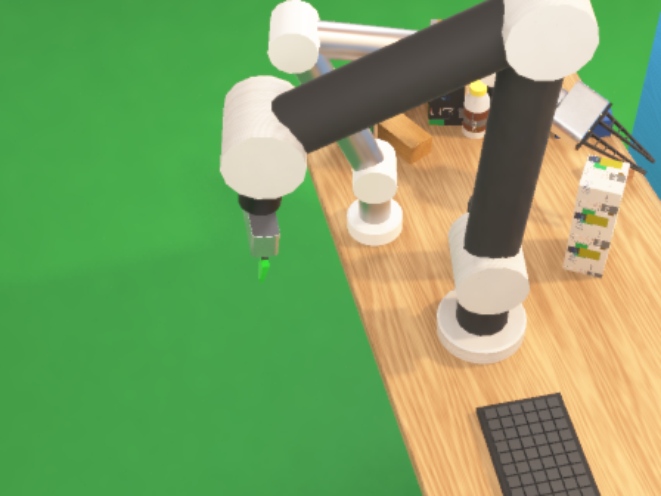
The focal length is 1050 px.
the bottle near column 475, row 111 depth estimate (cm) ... 190
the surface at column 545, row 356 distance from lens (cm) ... 161
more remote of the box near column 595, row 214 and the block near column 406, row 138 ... block
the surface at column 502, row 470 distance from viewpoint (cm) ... 146
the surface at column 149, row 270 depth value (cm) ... 291
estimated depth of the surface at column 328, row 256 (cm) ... 292
